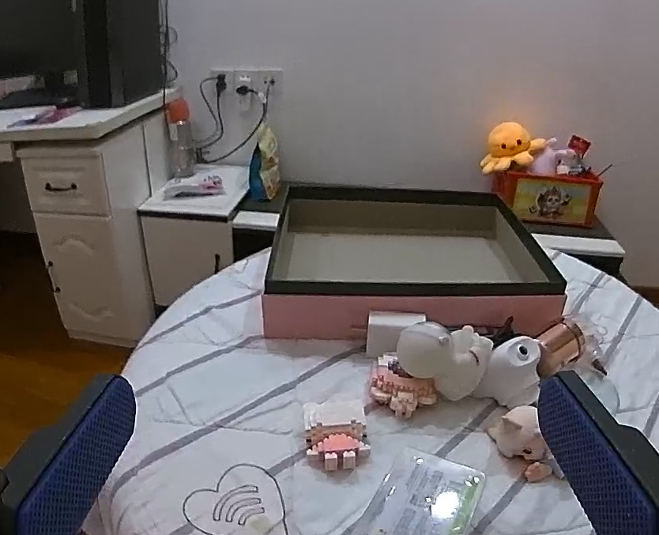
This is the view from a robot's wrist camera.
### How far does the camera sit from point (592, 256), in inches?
50.0 in

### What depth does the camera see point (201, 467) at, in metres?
0.304 m

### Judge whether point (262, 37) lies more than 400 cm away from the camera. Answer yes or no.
No

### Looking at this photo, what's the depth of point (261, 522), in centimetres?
26.8 cm

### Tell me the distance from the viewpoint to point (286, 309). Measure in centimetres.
42.4 cm

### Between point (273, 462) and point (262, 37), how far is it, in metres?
1.454 m

